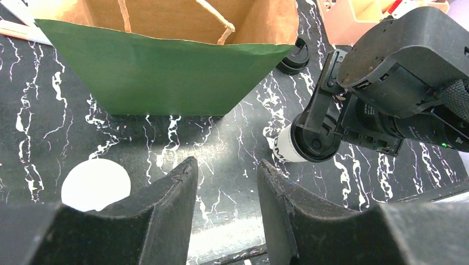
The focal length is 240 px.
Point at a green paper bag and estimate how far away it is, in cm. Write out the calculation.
Location: (159, 70)
Edge pixels: (63, 57), (283, 57)
Size in pixels = 283 - 63 = 220 px
True size ≈ 20.9 cm
Distance from the camera = focal length · true size / size in pixels = 240 · 20.9 / 220 = 22.8 cm
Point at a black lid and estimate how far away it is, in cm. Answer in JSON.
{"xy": [293, 63], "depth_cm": 51.5}
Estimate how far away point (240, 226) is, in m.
0.433
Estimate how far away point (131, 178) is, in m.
0.404
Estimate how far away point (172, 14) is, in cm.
33.1
